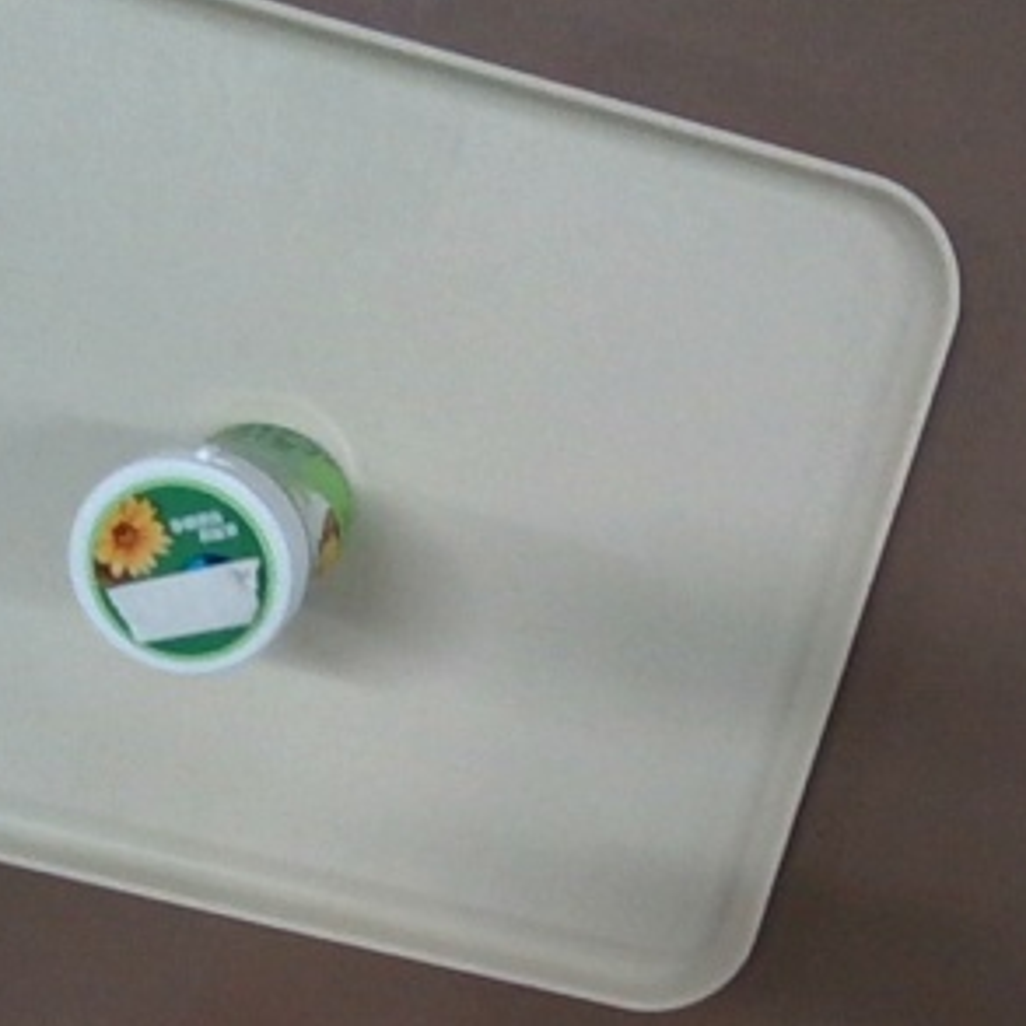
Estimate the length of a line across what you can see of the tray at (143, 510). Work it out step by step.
Physical size ≈ 27.2 cm
Endpoints: (41, 865), (288, 10)
Apparent size = √((288 - 41)² + (865 - 10)²) = 890 px
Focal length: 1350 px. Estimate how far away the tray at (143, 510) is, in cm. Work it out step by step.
Depth = focal length · physical size / apparent size = 1350 · 27.2 / 890 = 41.3 cm
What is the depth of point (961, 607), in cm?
41.9
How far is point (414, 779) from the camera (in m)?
0.43
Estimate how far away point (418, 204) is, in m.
0.38
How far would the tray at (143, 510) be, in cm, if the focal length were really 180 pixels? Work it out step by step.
Depth = focal length · physical size / apparent size = 180 · 27.2 / 890 = 5.5 cm
